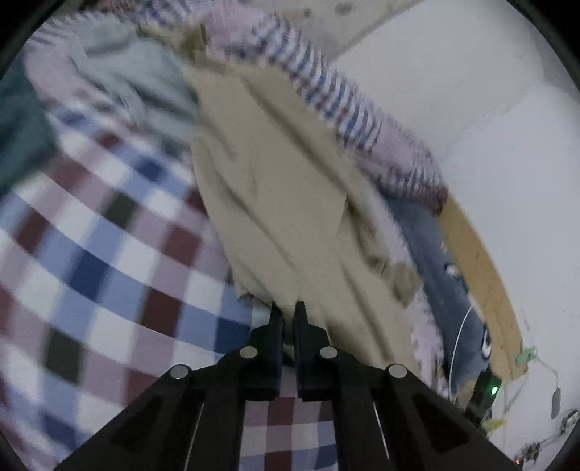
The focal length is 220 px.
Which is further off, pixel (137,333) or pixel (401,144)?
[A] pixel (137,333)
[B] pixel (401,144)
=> [B] pixel (401,144)
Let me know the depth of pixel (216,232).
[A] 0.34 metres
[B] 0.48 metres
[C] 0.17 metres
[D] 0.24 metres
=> [C] 0.17 metres
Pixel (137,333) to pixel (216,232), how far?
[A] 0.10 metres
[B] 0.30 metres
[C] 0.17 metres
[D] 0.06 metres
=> [A] 0.10 metres
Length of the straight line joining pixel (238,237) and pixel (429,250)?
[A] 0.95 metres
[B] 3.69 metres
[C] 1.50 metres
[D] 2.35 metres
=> [A] 0.95 metres
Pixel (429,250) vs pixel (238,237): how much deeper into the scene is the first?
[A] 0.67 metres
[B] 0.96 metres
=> [A] 0.67 metres
